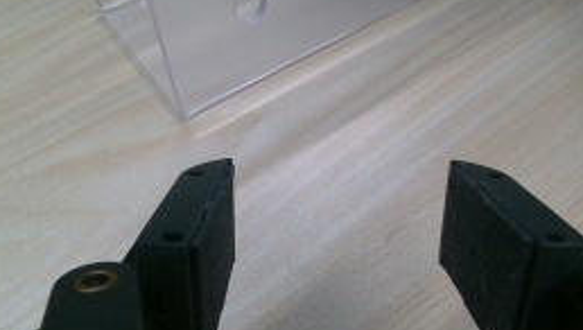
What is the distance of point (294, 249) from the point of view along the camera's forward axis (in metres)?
0.139

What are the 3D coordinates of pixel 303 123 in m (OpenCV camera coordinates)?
(0.004, -0.014, 0.164)

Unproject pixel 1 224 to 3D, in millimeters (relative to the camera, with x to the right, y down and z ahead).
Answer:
(-84, 18, 143)

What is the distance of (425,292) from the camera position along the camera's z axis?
0.131 meters

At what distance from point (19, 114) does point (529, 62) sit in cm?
18.0

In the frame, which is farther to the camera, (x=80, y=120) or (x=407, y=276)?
(x=80, y=120)

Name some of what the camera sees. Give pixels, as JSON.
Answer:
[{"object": "clear rack", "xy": [202, 14]}]

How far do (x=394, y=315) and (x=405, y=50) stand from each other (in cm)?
10.0

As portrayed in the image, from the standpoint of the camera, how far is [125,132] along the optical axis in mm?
162

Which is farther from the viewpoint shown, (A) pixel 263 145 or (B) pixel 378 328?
(A) pixel 263 145

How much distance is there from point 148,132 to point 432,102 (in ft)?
0.315

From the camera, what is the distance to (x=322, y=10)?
0.165m

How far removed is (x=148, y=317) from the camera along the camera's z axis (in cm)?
7.3

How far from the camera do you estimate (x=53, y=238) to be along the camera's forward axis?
0.463 ft

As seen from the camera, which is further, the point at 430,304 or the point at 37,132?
the point at 37,132

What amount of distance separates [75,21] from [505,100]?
6.30 inches

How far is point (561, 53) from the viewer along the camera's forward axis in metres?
0.183

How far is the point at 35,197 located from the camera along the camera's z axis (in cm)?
14.9
